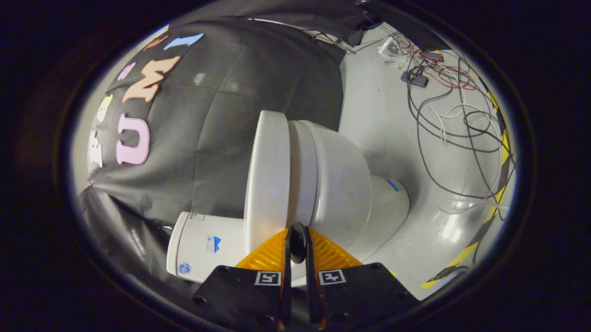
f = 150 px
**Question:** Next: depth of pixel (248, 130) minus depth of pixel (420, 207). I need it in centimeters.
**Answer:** Pixel (248, 130) is more remote from the camera than pixel (420, 207) by 30.4 cm.

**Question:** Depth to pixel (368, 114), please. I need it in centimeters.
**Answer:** From where the picture was taken, pixel (368, 114) is about 58.9 cm away.

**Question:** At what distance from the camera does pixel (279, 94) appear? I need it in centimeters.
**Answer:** Looking through the camera, pixel (279, 94) is about 62.7 cm away.

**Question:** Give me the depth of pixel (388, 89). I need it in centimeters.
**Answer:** The camera sees pixel (388, 89) at a depth of 46.8 cm.

